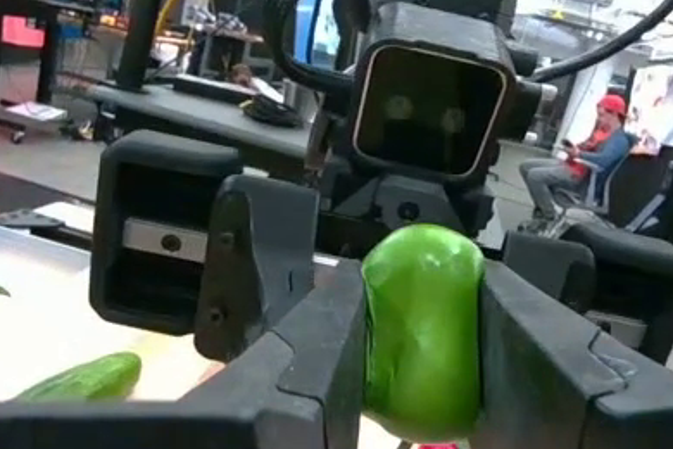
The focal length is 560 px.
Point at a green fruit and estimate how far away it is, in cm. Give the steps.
Pixel: (425, 265)
Opposite edges: (423, 225), (423, 442)
Apparent size = 442 - 225 = 217 px
Physical size ≈ 3.7 cm
Distance = focal length · physical size / apparent size = 560 · 3.7 / 217 = 9.5 cm
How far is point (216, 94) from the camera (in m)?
1.176
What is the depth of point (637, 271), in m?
0.173
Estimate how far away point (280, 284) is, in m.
0.136
